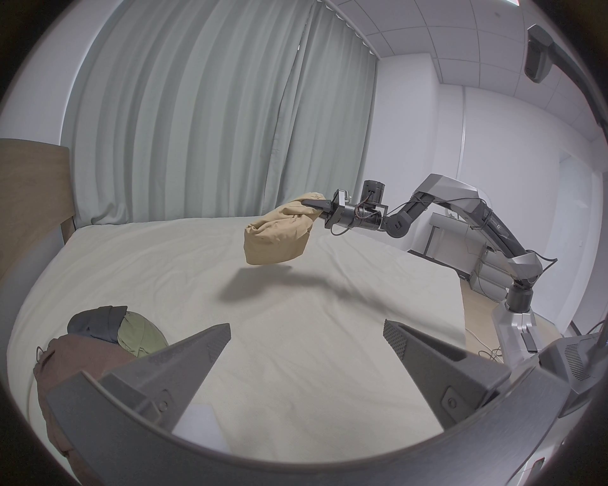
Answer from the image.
Point <240, 248> farther than point <415, 212> by? -> 317 mm.
How far away does point <345, 103> sit from the point where this was shot? -> 1443 mm.
Range to point <226, 181>? -> 1073 mm.
Please tell me the depth of point <335, 373> as seen from the camera. -> 259 mm.
distance camera point <438, 245> -> 2073 mm.
Work out how far point <384, 174> is from the camera's viewpoint. -> 1897 mm.
